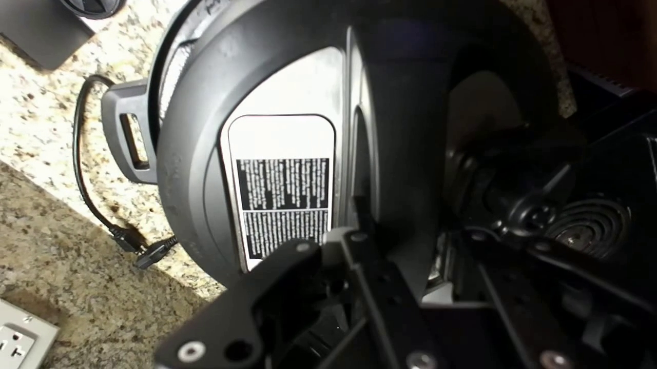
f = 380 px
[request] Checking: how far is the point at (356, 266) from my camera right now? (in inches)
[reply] ~4 inches
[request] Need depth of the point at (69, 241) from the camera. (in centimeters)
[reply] ~46 centimeters
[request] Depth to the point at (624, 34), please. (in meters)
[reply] ~1.21 meters
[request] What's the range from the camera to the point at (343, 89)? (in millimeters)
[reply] ~152 millimeters
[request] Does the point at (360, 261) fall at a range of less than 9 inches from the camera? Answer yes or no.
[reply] yes
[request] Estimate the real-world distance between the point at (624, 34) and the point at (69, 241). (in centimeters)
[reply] ~157 centimeters
